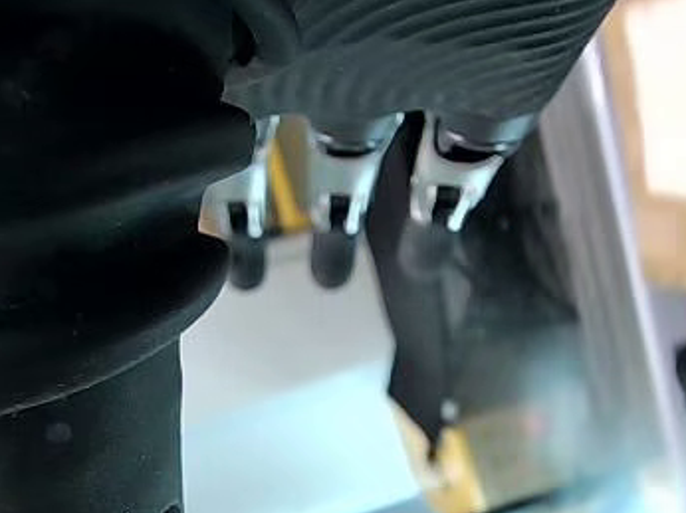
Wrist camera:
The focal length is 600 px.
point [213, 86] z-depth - 68 mm
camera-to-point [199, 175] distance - 68 mm
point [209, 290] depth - 74 mm
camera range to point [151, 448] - 76 mm
